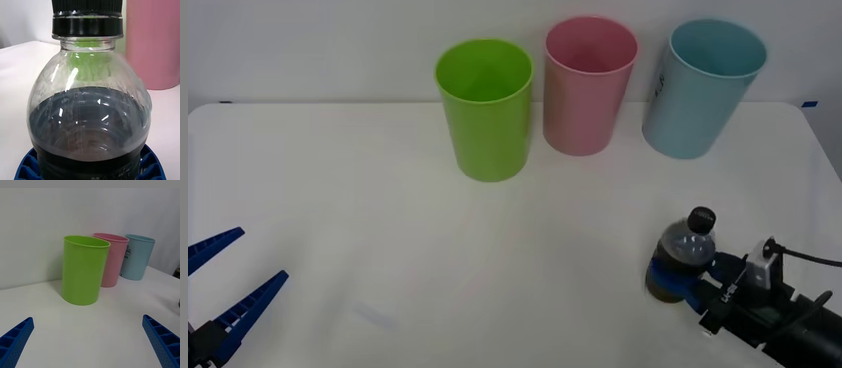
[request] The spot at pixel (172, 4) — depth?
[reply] Roughly 0.274 m.
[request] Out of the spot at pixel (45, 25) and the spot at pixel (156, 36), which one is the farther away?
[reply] The farther one is the spot at pixel (45, 25).
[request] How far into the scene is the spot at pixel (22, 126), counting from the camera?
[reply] I'd say 0.297 m.
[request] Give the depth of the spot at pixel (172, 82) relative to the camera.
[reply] That's 0.372 m.
